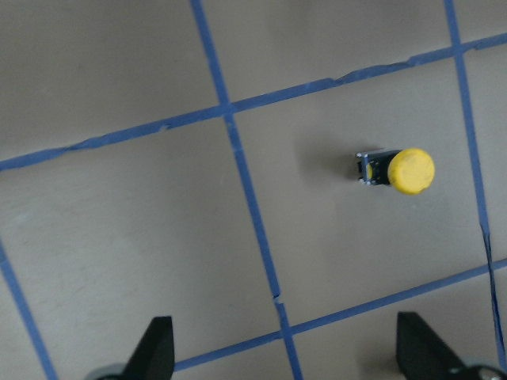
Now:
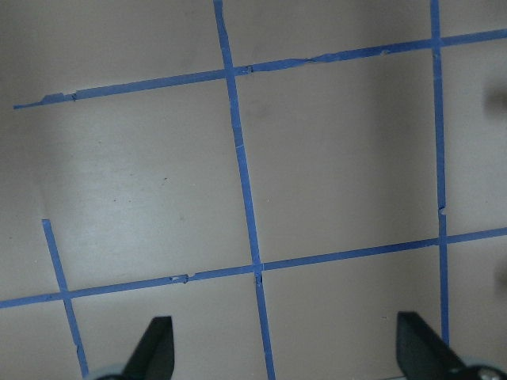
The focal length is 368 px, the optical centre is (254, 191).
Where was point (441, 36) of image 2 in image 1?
[231, 100]
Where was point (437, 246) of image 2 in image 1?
[282, 340]
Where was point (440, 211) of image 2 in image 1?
[276, 300]
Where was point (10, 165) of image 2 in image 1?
out of view
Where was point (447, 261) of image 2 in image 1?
[296, 355]
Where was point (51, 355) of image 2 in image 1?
out of view
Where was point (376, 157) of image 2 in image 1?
[183, 251]
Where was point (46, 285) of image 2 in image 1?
out of view
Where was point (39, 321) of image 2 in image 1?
out of view
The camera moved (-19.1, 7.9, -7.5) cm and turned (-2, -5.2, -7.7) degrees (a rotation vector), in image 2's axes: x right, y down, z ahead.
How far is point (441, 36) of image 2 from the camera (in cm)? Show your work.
In image 1: (231, 100)
Lens distortion: small
With the camera's turn undone = (231, 100) rotated by (2, 5.2, 7.7) degrees = (278, 86)
Parallax in x = 278 - 441 = -163 px
Pixels from centre = 278 - 254 = 24 px
Depth = (focal length · move right - pixels from centre · move ahead) / parallax = (368 · (-19.1) - 24 · (-7.5)) / (-163) = (-7028.8 - (-180)) / (-163) = -6848.8 / (-163) = 42.0 cm
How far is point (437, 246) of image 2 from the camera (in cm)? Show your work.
In image 1: (282, 340)
Lens distortion: small
With the camera's turn undone = (282, 340) rotated by (2, 5.2, 7.7) degrees = (296, 331)
Parallax in x = 296 - 437 = -141 px
Pixels from centre = 296 - 254 = 42 px
Depth = (focal length · move right - pixels from centre · move ahead) / parallax = (368 · (-19.1) - 42 · (-7.5)) / (-141) = (-7028.8 - (-315)) / (-141) = -6713.8 / (-141) = 47.6 cm
